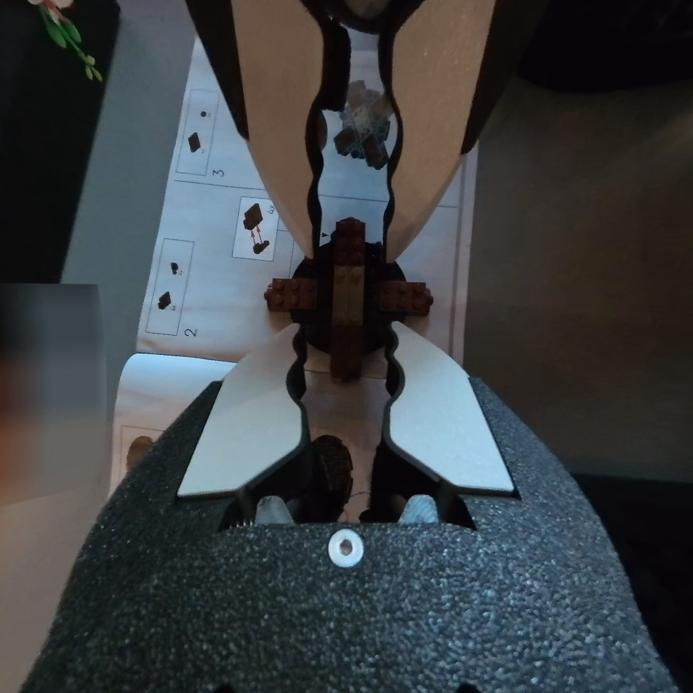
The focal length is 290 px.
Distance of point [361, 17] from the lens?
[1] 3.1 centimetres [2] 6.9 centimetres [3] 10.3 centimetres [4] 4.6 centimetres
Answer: 3
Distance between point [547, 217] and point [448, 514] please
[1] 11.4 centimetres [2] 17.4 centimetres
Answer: 2
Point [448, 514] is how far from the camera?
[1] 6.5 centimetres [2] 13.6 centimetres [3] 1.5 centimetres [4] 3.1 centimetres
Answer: 1
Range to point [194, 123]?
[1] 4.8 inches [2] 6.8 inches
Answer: 2
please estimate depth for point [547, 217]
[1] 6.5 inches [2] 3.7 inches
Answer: 1
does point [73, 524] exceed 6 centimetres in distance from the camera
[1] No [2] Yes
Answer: 2
